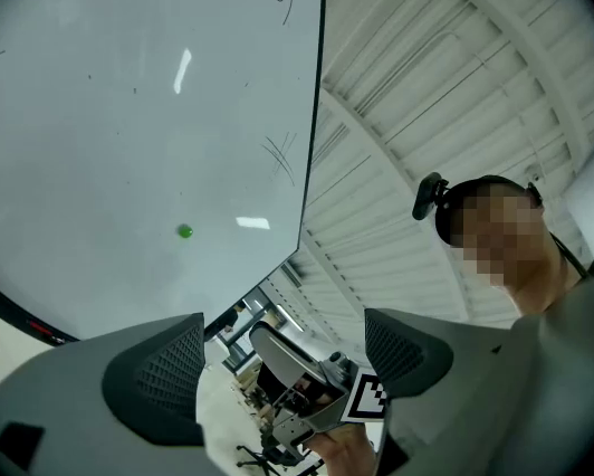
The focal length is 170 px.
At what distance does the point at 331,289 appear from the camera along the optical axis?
3459 mm

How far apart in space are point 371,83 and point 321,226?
2.019 m

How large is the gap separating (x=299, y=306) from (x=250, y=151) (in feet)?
16.473

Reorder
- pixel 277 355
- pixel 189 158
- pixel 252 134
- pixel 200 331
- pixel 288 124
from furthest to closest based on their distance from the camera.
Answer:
pixel 288 124, pixel 252 134, pixel 189 158, pixel 277 355, pixel 200 331

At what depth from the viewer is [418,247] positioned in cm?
178.0

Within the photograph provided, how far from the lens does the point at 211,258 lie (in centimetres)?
48.0

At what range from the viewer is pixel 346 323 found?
12.751 feet

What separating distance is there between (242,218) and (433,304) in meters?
2.807

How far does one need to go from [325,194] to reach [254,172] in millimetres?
1976

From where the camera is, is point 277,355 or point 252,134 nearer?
point 277,355

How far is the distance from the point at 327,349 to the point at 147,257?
18.992 ft

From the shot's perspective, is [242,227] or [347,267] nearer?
[242,227]

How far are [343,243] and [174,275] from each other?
242.9 cm

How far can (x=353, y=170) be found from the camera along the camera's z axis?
5.961 feet

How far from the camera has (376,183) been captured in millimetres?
1723

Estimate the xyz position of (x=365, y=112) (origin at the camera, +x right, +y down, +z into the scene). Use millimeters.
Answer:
(681, -1220, 1343)

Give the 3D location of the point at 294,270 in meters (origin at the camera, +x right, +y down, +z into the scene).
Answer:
(-0.066, 0.797, 4.017)

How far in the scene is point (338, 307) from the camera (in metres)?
3.691

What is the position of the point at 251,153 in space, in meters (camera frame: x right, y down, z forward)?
(-0.116, -0.217, 0.394)

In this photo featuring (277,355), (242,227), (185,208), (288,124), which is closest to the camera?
(277,355)

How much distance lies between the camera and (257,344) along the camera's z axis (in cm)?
18.3

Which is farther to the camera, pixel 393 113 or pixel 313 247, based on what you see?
pixel 313 247

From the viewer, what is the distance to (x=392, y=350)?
0.085 m
